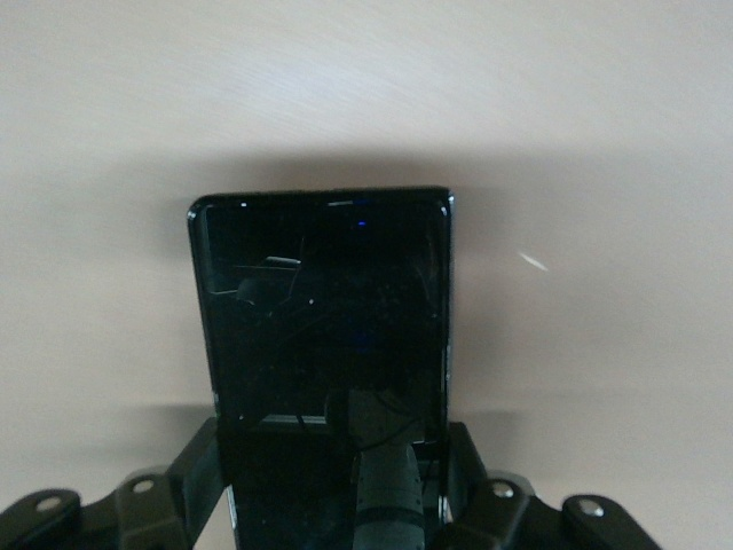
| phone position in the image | [326, 311] |
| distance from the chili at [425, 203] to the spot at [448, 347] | not in this picture |
